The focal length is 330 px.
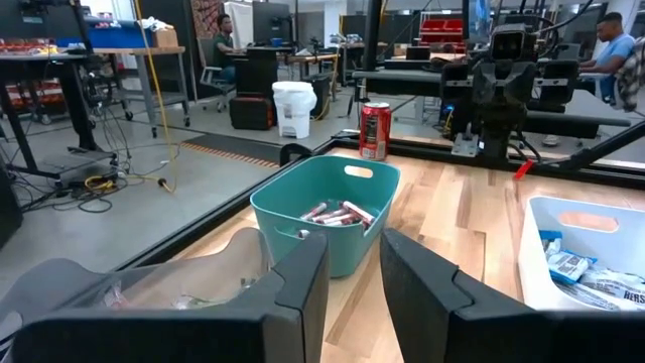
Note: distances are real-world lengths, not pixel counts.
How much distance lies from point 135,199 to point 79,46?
1.350 meters

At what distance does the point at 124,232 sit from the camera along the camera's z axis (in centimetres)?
208.7

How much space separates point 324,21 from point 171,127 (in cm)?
283.6

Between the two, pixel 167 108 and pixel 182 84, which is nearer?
pixel 182 84

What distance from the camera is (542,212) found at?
0.389m

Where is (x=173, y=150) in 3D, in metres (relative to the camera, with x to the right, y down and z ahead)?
(-1.665, -0.371, 3.574)

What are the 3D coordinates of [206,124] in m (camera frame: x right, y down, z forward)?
(-1.676, -0.843, 4.578)

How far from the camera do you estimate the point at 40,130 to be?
398.6 centimetres

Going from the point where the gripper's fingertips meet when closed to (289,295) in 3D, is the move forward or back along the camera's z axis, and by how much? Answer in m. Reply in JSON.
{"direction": "back", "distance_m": 0.047}

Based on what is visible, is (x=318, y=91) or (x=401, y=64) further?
(x=318, y=91)

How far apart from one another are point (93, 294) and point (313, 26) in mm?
5470

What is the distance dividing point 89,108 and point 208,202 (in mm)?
1916

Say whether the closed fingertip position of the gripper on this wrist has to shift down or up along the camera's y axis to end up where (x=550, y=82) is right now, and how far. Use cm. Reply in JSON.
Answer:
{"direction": "up", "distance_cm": 17.0}

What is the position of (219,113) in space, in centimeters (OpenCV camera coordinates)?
(-165.8, -111.0, 508.8)

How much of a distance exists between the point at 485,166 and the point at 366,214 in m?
0.383

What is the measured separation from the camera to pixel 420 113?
187.07 inches

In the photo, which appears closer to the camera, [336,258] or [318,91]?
[336,258]

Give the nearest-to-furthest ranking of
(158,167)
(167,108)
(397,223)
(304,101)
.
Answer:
(397,223)
(158,167)
(304,101)
(167,108)

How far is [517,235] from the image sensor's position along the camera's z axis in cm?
45.9

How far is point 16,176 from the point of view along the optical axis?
2733 millimetres

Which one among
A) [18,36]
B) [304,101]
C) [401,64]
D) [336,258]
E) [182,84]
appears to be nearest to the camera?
[336,258]

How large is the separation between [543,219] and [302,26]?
5.303 metres

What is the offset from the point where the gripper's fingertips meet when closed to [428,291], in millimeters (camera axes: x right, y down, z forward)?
(11, 3, -42)

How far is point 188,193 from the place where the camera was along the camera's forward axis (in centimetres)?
263.0

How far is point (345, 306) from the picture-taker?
33.7cm

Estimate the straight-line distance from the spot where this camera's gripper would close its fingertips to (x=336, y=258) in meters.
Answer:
0.250

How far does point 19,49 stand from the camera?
2.556 metres
